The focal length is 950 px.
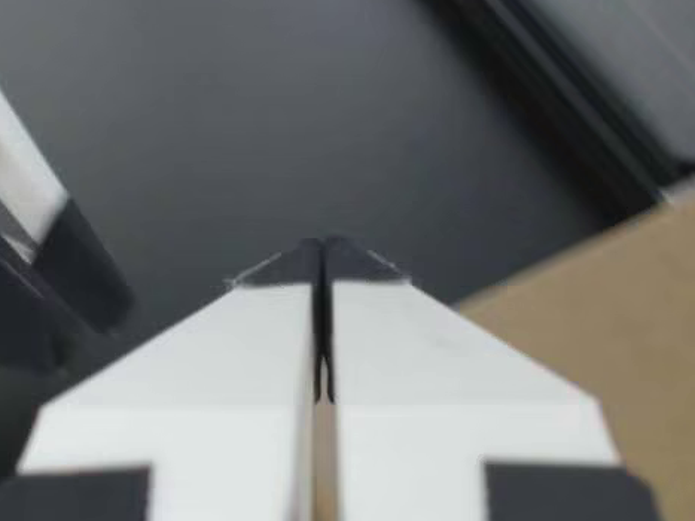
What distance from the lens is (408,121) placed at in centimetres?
38.7

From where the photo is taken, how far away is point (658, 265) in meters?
0.22

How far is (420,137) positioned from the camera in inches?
15.11

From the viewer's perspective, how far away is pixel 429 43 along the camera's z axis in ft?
1.32

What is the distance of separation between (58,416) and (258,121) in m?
0.33

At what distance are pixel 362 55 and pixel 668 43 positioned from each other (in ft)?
0.42

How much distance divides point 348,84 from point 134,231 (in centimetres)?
10.8

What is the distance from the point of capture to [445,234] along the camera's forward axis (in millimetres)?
368

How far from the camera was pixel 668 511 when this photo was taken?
0.657 feet

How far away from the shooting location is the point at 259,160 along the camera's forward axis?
14.84 inches

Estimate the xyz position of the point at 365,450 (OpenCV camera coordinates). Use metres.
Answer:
(0.001, 0.013, 0.063)

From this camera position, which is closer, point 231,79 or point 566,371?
point 566,371

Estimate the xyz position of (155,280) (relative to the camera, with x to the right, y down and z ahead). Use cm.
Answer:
(-7.2, 0.7, 35.2)

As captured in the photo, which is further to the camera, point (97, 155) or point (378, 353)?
point (97, 155)

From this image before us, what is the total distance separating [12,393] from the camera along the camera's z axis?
13.03 inches

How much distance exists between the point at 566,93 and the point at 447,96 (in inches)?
2.00

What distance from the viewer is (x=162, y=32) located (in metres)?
0.40

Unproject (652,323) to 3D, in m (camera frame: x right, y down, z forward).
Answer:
(0.069, 0.014, 0.216)

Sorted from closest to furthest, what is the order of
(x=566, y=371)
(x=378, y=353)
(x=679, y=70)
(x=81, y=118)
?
(x=378, y=353) → (x=566, y=371) → (x=679, y=70) → (x=81, y=118)

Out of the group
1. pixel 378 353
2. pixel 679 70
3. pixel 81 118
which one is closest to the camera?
pixel 378 353

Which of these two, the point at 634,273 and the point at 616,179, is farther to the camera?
the point at 616,179

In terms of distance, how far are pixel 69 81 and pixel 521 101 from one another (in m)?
0.18

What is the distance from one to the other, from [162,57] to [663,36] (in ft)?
0.65
